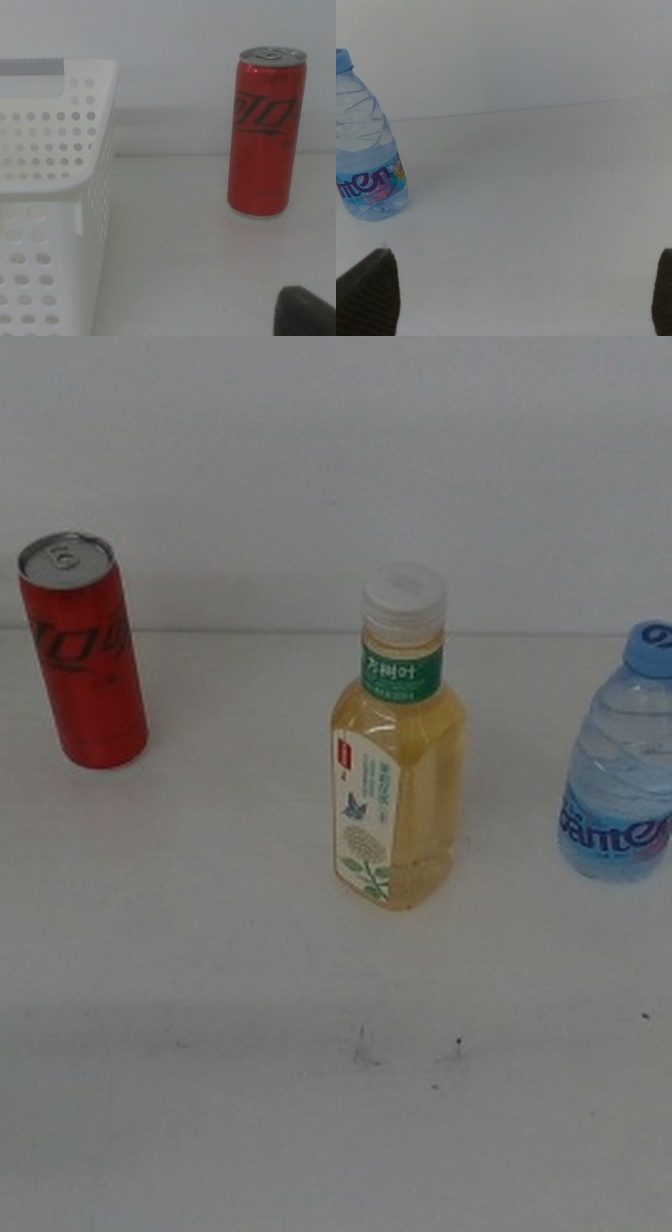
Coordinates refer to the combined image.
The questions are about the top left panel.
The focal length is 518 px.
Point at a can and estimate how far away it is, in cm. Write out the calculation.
Location: (264, 134)
Edges: (259, 216), (273, 47)
Apparent size = sqrt((273 - 259)^2 + (216 - 47)^2) = 170 px
Real size: about 15.1 cm
Depth = focal length * real size / apparent size = 518 * 15.1 / 170 = 46.0 cm
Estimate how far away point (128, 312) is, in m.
0.385
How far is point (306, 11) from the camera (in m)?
0.543
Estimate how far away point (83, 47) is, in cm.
57.0
